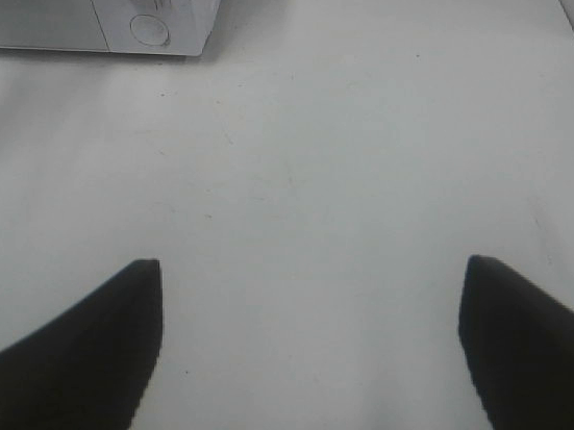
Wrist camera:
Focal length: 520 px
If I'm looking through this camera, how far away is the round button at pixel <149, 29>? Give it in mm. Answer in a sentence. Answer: The z-distance from the camera to the round button at pixel <149, 29> is 498 mm.
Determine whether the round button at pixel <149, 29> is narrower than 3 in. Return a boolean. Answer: true
